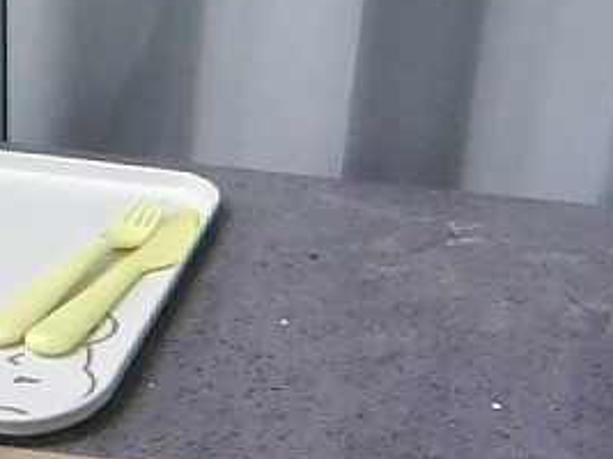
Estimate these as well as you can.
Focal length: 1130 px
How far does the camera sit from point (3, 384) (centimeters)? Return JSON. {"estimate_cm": 48.9}
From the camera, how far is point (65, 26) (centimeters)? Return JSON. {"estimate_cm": 73.7}
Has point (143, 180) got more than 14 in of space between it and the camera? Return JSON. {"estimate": true}
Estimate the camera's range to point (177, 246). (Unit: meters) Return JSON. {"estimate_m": 0.605}
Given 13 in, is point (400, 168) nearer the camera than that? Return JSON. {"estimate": false}
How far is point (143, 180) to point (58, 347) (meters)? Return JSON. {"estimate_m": 0.187}
